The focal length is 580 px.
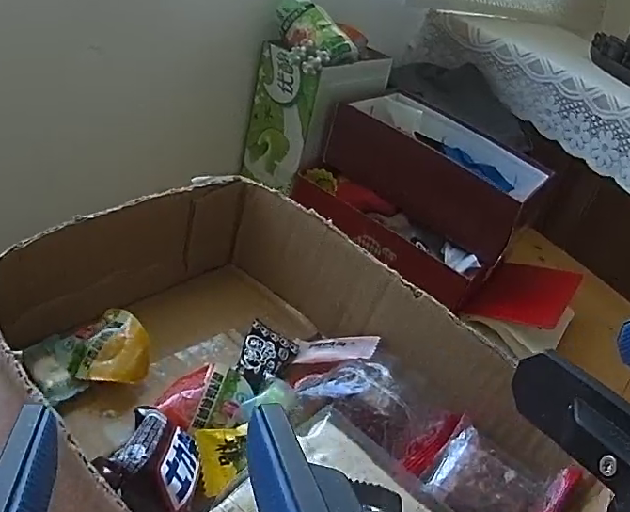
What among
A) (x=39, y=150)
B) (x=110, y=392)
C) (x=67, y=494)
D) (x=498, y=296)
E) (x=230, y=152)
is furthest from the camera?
(x=230, y=152)

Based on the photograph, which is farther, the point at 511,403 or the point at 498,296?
the point at 498,296

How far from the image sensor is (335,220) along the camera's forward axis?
82.9 centimetres

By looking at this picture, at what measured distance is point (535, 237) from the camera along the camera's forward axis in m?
1.077

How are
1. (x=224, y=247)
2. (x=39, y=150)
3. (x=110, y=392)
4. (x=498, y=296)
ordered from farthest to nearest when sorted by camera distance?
(x=498, y=296), (x=39, y=150), (x=224, y=247), (x=110, y=392)

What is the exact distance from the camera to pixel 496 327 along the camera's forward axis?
762 millimetres

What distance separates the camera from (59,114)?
637 mm

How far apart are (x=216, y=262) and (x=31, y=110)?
0.412 metres

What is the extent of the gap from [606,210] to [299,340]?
1208mm

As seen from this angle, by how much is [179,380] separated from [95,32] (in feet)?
1.709

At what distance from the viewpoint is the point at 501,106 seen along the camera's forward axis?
1.078 m

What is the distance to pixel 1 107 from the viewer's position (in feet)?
1.876

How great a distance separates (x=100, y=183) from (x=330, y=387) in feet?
1.931

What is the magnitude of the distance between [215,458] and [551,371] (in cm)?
13.8

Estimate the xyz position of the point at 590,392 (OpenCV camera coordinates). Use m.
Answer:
(0.073, 0.033, 0.135)

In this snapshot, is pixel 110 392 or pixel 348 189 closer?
pixel 110 392

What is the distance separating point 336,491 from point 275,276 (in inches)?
9.81

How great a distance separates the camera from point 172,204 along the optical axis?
299 mm

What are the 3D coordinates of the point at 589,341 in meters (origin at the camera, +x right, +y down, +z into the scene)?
(0.451, 0.128, 0.854)

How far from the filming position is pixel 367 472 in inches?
8.34

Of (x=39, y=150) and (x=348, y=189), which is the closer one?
(x=39, y=150)

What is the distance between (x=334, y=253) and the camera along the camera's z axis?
1.008ft

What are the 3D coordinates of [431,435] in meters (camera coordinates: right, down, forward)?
(0.057, 0.081, 0.259)
